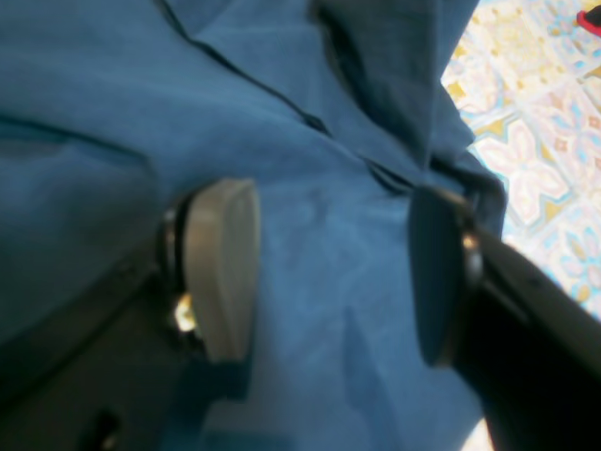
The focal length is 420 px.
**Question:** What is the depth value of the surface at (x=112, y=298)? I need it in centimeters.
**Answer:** 7.4

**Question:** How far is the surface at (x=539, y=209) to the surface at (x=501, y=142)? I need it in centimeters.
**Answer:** 5.5

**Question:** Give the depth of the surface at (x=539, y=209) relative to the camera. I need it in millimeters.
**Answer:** 284

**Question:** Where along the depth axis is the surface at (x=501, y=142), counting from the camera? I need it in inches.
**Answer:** 11.7

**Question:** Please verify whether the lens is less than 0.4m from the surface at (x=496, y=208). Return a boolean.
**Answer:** true

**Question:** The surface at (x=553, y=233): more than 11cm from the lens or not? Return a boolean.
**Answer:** true

